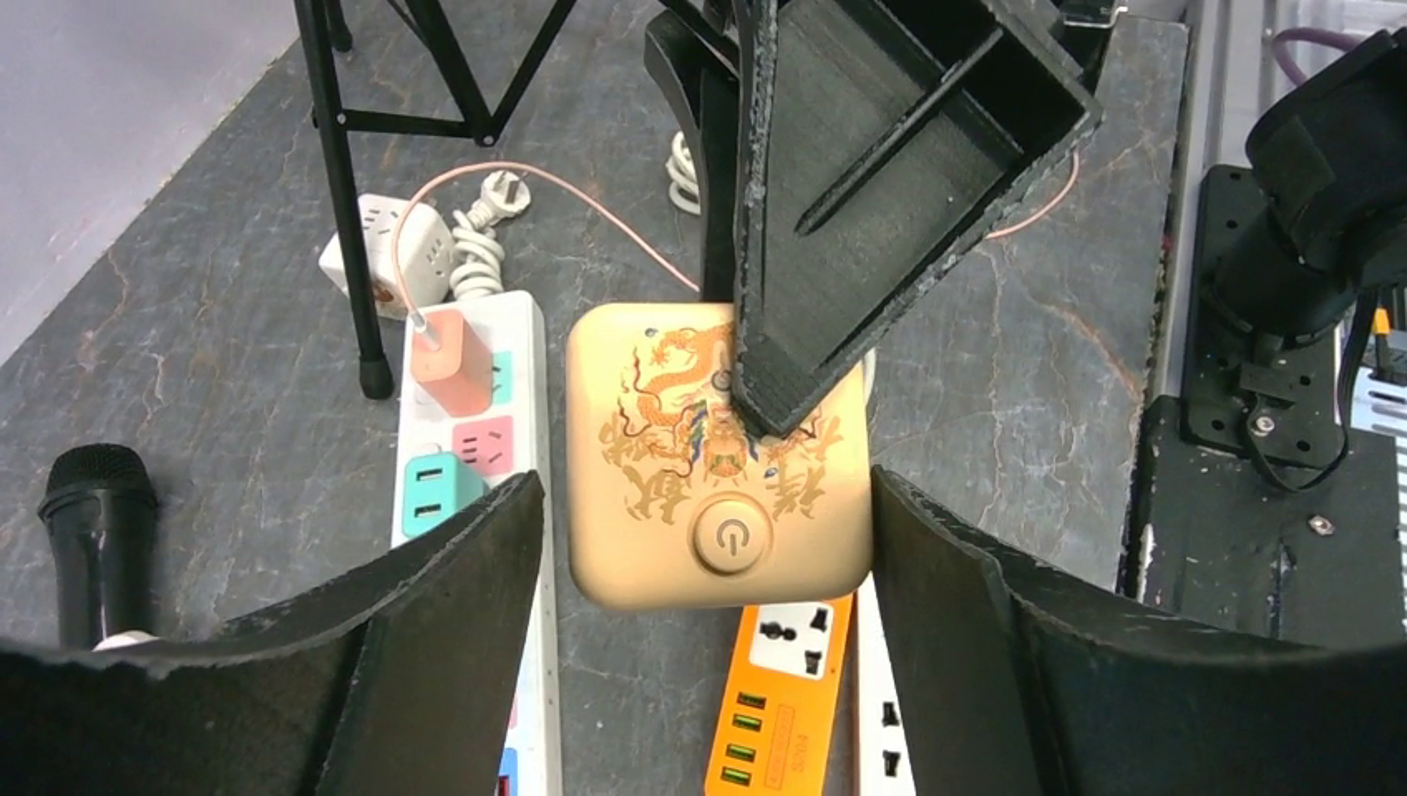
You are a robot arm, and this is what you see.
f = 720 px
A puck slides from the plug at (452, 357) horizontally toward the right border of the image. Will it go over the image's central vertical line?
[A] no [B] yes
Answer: B
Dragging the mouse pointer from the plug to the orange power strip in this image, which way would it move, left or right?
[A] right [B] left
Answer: A
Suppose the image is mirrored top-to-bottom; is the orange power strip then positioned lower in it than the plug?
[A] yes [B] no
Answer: B
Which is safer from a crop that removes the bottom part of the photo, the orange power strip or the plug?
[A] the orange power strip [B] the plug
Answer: B
